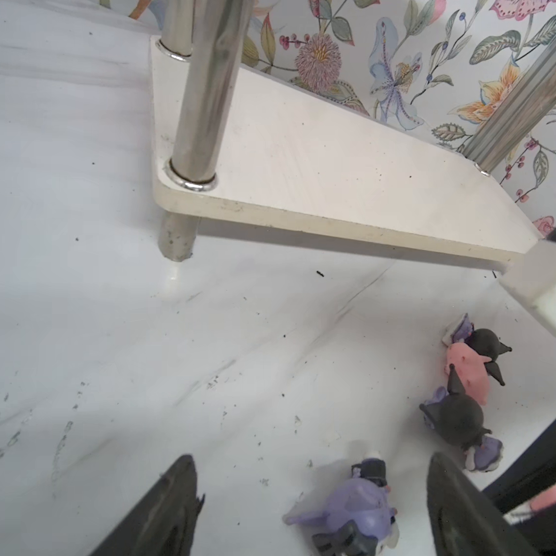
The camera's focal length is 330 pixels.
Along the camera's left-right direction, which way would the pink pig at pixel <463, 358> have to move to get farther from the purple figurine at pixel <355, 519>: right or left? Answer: Right
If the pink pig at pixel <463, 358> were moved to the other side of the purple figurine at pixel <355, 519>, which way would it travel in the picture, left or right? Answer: Left
